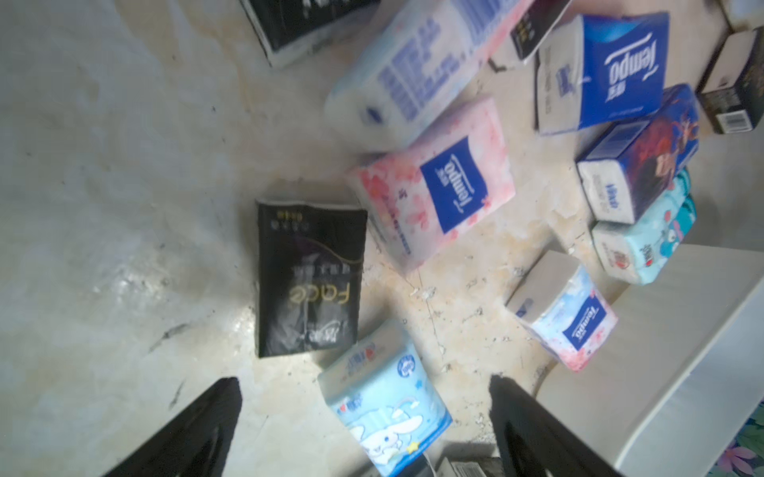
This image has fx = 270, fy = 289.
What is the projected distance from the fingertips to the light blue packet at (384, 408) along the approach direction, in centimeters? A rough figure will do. 2
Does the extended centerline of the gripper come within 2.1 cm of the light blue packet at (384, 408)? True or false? false
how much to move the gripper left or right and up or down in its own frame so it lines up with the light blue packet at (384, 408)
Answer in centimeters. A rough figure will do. right: 1, down: 5
